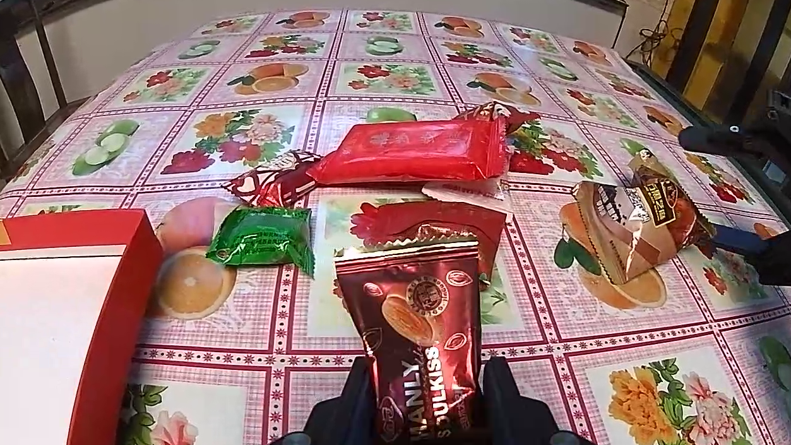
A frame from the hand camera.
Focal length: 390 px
Question: Please report the distance between the lens and the red packet seen at (459,148). Answer in mm. No need to be exact.
Answer: 216 millimeters.

Question: How long is the red packet seen at (459,148) please? Answer in mm. No need to be exact.
Answer: 108 millimeters.

Question: How far is the green packet seen at (252,233) from where the picture was taken? Answer in mm. No need to be exact.
Answer: 171 millimeters.

